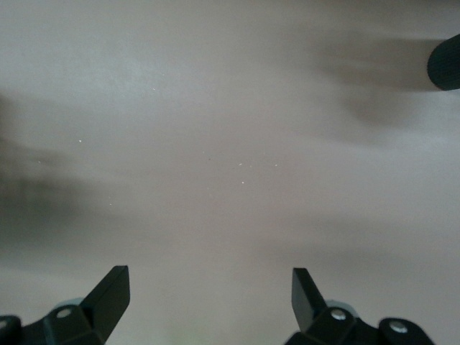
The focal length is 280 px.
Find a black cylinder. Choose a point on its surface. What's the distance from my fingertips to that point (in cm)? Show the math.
Where the fingertips would meet: at (213, 274), depth ≈ 16.4 cm
Black cylinder: at (444, 57), depth ≈ 48.3 cm
Ahead = object depth − fingertip depth = 48.3 − 16.4 = 31.9 cm
Right of the fingertips ≈ 38.4 cm
Down from the fingertips ≈ -26.3 cm
Total distance = √(ahead² + right² + down²) = √(31.9² + 38.4² + (-26.3)²) = 56.4 cm
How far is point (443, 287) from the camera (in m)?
0.602
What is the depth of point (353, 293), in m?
0.611
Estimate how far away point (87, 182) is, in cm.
59.4
